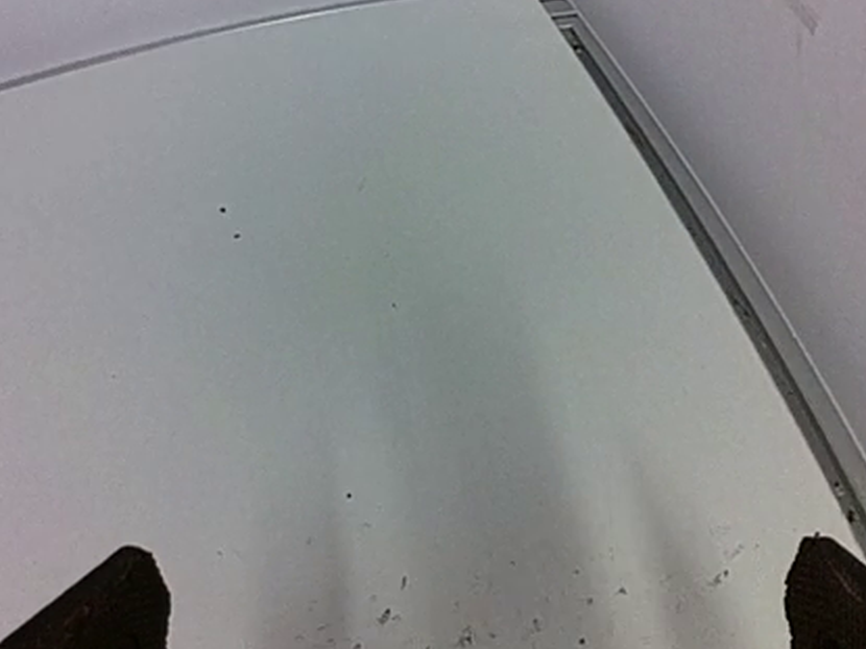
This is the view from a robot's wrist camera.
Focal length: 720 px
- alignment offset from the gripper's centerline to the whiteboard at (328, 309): 6.3cm left and 7.1cm down.
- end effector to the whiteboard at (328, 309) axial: 18.3cm.
